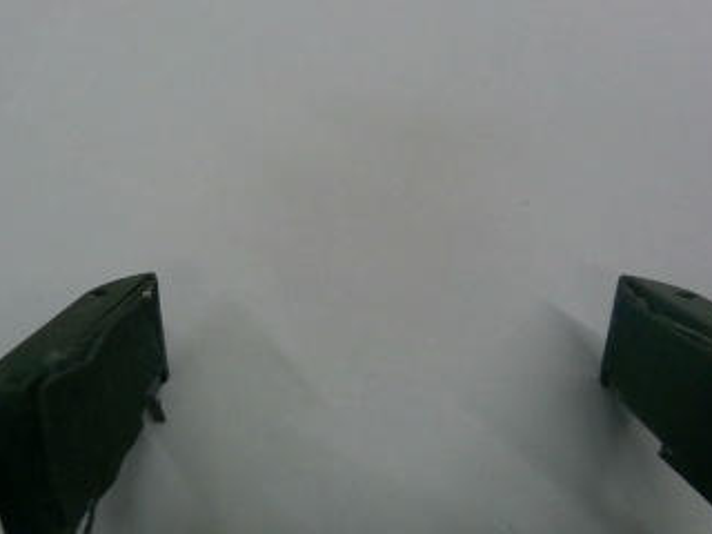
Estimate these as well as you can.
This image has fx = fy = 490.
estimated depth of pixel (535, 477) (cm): 9.3
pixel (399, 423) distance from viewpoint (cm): 9.6
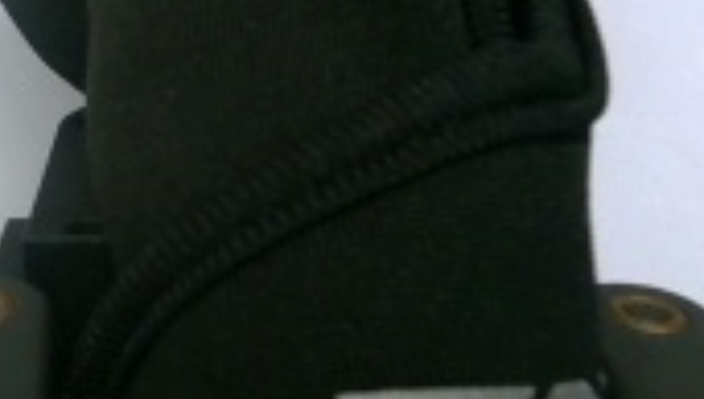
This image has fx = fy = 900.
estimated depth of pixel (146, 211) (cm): 7.2
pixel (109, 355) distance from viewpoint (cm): 7.0
